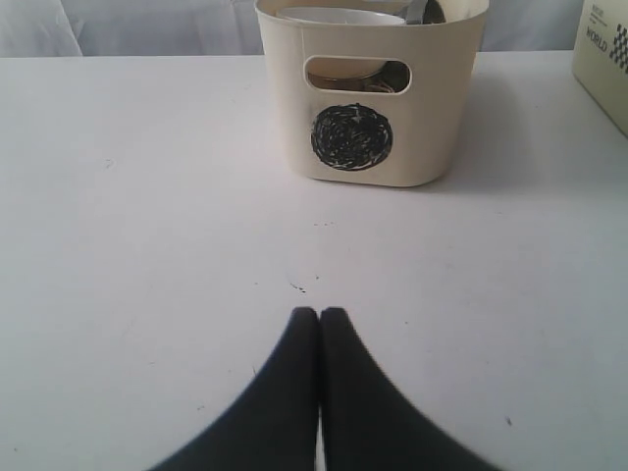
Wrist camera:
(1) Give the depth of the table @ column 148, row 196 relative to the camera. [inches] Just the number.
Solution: 16.9
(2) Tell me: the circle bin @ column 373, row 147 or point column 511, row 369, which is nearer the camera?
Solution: point column 511, row 369
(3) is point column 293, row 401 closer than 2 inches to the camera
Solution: No
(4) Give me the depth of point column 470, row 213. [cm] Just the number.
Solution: 39.2
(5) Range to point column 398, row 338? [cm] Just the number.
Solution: 29.8
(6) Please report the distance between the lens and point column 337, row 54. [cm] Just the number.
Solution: 34.5
